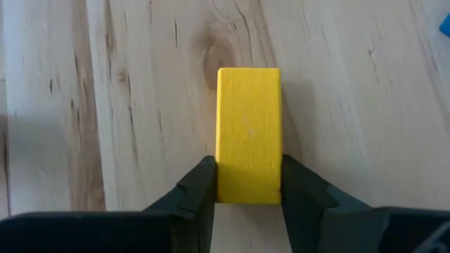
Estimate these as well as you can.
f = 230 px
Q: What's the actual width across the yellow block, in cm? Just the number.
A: 2.8
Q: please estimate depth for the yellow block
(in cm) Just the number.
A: 9.6
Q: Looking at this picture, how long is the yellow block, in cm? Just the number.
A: 5.8
